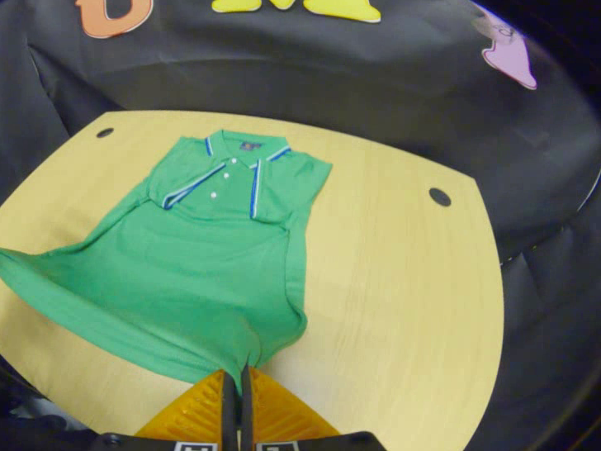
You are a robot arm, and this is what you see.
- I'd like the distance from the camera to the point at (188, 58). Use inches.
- 19.6 in
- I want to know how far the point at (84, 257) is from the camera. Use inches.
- 12.0 in
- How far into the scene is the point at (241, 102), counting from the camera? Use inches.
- 24.0 in
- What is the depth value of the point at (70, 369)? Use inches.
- 7.6 in
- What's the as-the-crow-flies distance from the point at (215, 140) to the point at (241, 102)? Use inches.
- 6.9 in
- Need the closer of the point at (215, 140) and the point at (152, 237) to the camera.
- The point at (152, 237)
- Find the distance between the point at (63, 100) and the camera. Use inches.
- 21.8 in
